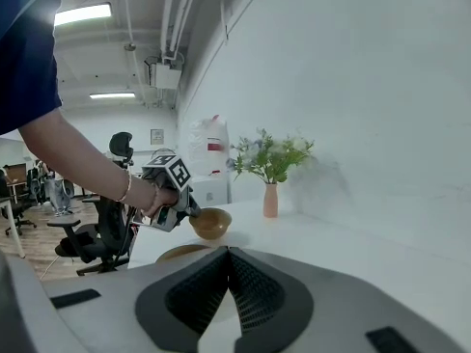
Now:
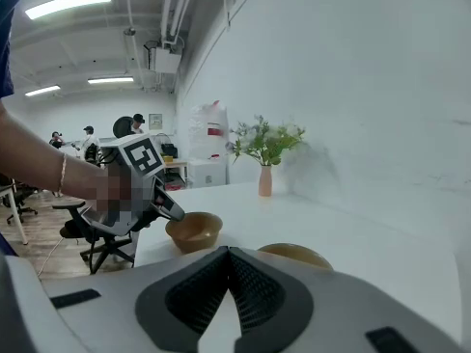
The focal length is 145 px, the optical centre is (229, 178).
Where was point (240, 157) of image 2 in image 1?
[242, 175]
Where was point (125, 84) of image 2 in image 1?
[127, 99]
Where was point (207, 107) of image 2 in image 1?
[207, 122]
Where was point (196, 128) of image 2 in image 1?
[196, 144]
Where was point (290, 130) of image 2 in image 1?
[296, 144]
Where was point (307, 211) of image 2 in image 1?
[319, 234]
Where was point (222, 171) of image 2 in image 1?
[223, 188]
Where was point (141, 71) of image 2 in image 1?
[142, 87]
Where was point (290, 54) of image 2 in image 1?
[291, 63]
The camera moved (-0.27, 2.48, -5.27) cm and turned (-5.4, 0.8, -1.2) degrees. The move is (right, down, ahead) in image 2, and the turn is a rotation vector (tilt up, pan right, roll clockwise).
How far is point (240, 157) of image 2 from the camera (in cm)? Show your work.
In image 1: (242, 175)
Lens distortion: small
Without the rotation = (242, 175) rotated by (5.4, -0.8, 1.2) degrees = (240, 162)
Parallax in y = 162 − 157 = 5 px, too small to triangulate
Estimated depth ≈ 103.6 cm
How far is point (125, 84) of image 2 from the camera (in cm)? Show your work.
In image 1: (127, 99)
Lens distortion: too large to triangulate
Estimated depth ≈ 383.2 cm
